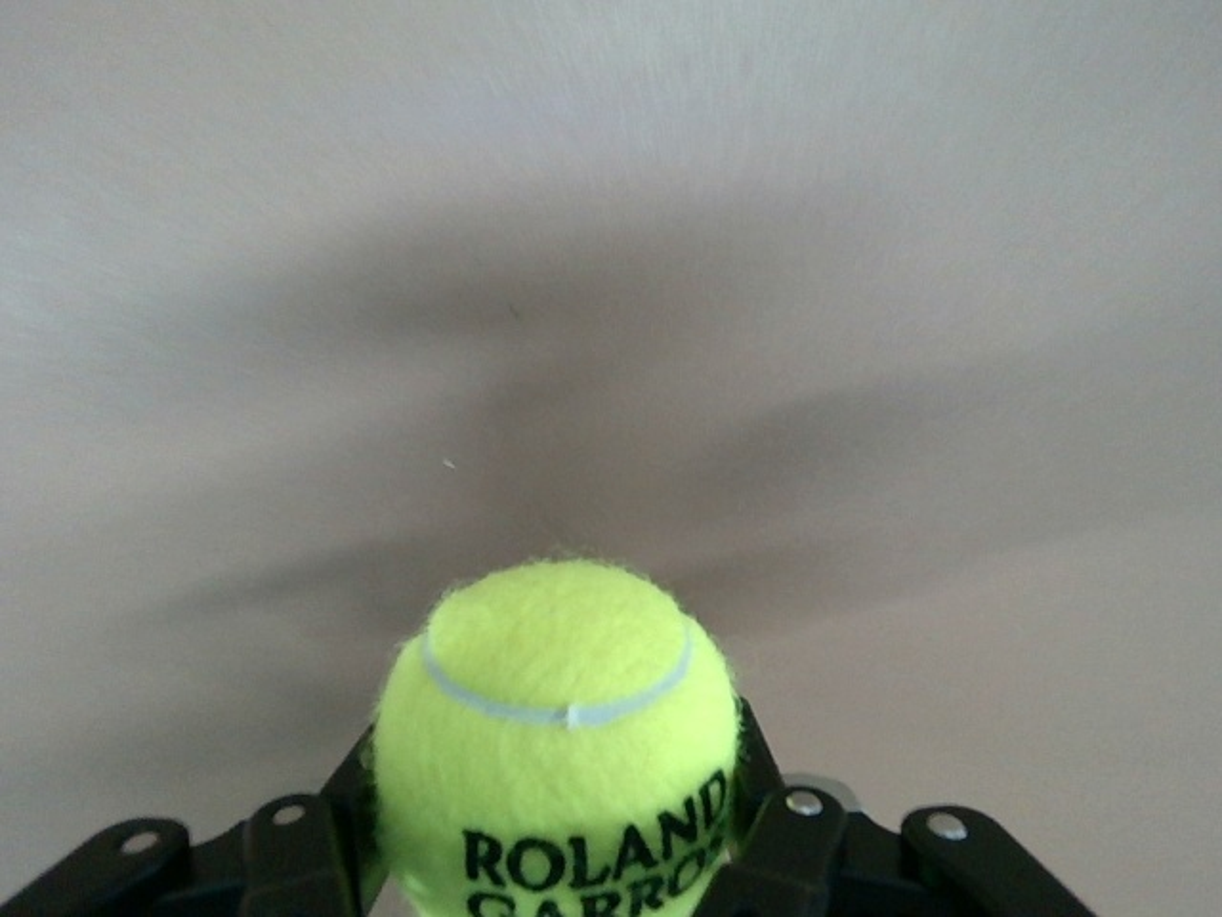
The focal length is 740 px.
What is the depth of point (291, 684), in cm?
23.9
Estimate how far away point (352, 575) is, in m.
0.22
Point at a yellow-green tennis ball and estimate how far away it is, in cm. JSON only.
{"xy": [558, 717], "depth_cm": 11.2}
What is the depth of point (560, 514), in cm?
21.3
